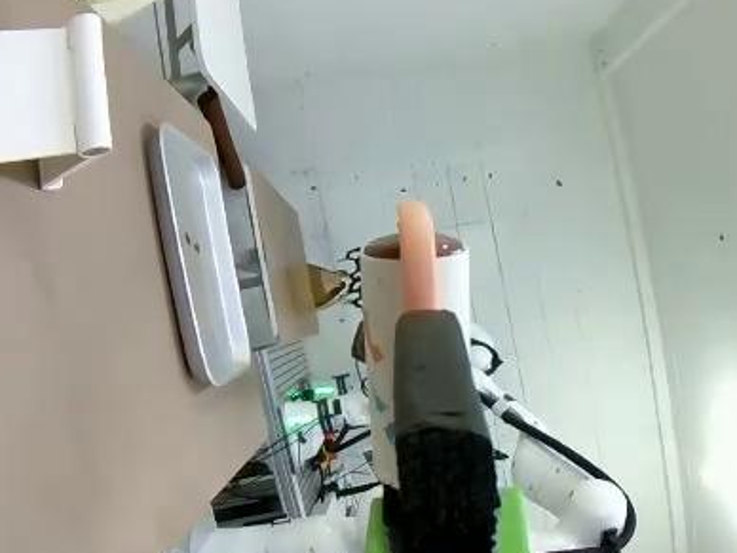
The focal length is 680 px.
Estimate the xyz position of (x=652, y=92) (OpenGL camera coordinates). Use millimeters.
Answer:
(1663, 1142, -3778)

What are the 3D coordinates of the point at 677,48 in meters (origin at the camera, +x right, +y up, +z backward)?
(1.654, 1.300, -3.385)

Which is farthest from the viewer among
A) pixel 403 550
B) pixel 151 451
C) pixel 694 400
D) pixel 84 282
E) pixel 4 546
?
pixel 694 400

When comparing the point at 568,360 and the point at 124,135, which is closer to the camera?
the point at 124,135

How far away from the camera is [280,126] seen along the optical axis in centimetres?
452.1

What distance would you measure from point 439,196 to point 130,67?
3664 millimetres

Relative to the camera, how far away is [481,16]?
3978 millimetres

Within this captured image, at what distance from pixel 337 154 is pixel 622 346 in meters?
2.26

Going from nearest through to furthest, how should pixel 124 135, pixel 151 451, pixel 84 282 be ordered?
pixel 84 282 → pixel 151 451 → pixel 124 135

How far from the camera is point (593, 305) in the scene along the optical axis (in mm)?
4297

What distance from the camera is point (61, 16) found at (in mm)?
620

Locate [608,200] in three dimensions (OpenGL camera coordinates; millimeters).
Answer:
(1580, 531, -4352)

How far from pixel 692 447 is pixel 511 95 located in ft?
8.51

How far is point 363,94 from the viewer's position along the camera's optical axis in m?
4.50

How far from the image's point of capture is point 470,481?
0.391ft

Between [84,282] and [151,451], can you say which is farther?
[151,451]

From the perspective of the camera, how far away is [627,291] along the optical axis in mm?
4294

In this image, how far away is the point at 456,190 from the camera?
440.5 cm

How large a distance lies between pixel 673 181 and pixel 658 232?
1.391 feet

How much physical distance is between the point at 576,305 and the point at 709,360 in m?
0.98

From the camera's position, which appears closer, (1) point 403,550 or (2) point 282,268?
(1) point 403,550

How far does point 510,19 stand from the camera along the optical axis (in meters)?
4.02

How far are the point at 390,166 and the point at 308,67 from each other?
866 millimetres
